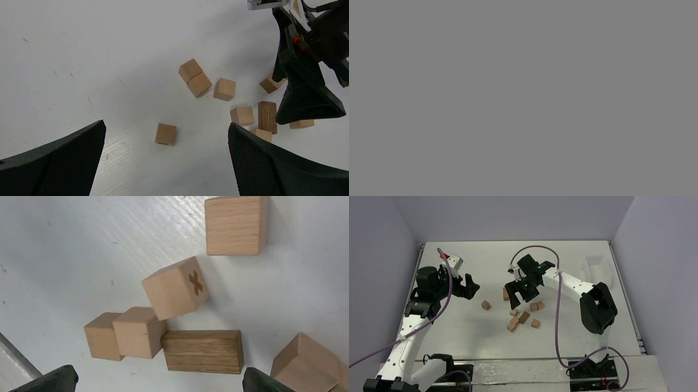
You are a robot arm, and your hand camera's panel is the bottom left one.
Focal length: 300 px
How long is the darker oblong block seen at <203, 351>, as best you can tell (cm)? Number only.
6
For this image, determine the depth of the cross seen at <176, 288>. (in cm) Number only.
19
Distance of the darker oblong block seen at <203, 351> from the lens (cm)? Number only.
22
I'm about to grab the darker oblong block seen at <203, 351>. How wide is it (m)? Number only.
0.03
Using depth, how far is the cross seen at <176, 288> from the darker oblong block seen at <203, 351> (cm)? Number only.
6
